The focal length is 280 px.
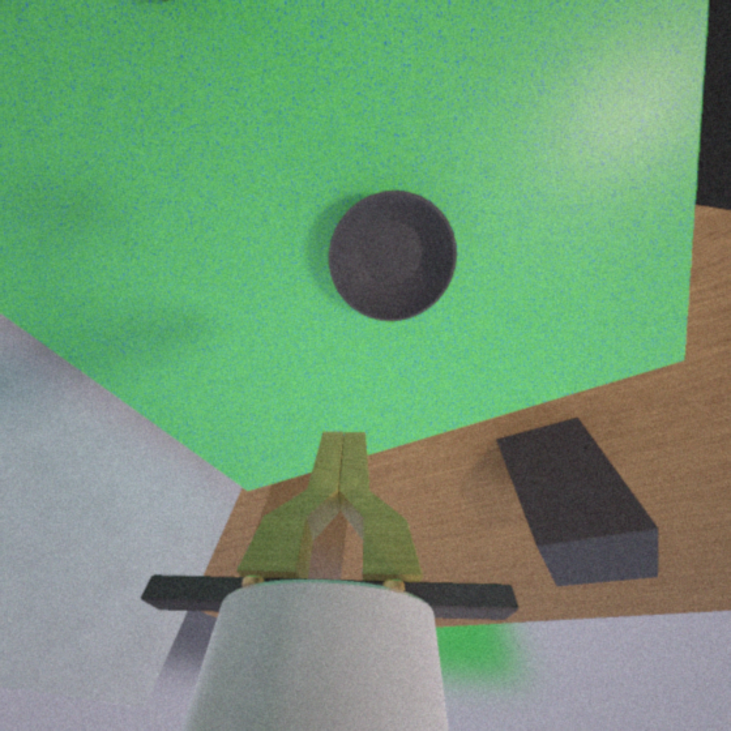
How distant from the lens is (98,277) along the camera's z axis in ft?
1.064

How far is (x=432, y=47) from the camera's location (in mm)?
203

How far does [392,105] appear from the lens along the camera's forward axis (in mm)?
222

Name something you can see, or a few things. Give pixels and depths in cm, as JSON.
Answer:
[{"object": "bowl", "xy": [392, 255], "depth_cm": 28.5}]

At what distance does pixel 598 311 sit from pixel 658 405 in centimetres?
143.0

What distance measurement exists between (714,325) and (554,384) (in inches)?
47.99

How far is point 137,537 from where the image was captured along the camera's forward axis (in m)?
0.433

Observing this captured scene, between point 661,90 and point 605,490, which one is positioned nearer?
point 661,90

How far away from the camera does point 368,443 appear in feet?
1.529

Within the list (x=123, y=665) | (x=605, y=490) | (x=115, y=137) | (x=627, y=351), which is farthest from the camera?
(x=605, y=490)

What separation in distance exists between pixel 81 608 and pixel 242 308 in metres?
0.430

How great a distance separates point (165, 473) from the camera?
499mm

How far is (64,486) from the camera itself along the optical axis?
385mm

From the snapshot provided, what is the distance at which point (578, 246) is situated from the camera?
27.2 cm

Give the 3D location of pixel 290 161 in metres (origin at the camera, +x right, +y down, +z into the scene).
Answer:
(-0.065, -0.178, 0.248)

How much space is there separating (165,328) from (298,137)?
272 mm

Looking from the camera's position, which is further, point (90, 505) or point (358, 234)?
point (90, 505)

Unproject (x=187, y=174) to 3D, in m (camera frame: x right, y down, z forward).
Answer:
(-0.162, -0.174, 0.258)
